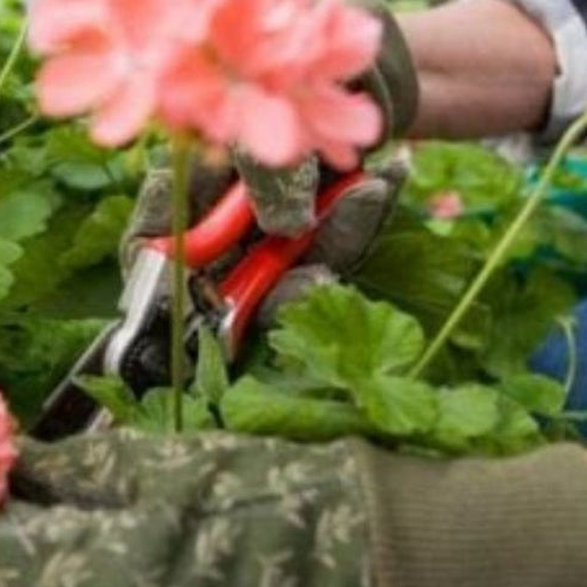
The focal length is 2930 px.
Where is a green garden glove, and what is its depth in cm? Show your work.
Position in the image: (303, 180)
Endpoints: (127, 269), (418, 95)
Span in the image = sqrt((418 - 127)**2 + (269 - 95)**2) = 339 px
Actual span ~ 14.7 cm
Distance = focal length * actual span / span in the image = 2930 * 14.7 / 339 = 127.1 cm
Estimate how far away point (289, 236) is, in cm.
124.9
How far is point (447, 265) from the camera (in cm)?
132.4
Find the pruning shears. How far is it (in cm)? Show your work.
Position in the image: (203, 305)
Endpoints: (31, 433), (359, 170)
Span in the image = sqrt((359 - 31)**2 + (433 - 170)**2) = 420 px
Actual span ~ 17.8 cm
Distance = focal length * actual span / span in the image = 2930 * 17.8 / 420 = 124.2 cm
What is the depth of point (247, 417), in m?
1.09
